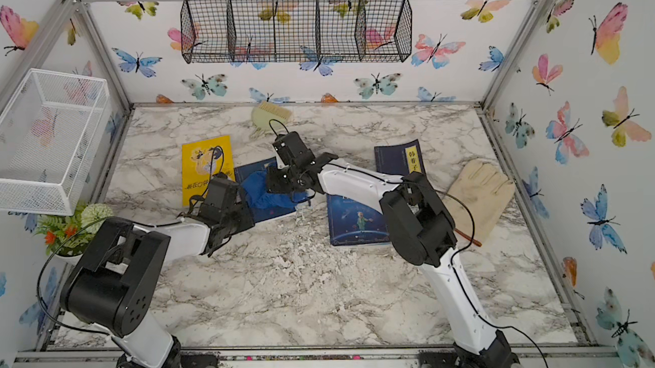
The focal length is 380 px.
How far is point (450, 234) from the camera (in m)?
0.62
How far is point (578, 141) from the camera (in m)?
0.89
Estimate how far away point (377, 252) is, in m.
0.92
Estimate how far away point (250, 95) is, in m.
1.25
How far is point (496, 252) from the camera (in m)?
0.92
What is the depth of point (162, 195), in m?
1.03
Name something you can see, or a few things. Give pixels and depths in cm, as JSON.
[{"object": "dark blue Chinese book", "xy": [240, 173], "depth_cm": 105.0}]
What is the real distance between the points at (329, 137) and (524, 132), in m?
0.56
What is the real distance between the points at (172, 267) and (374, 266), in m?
0.48
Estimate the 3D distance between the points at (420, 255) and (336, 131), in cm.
61.9
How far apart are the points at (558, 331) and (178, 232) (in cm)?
82.3
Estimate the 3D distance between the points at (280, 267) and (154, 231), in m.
0.45
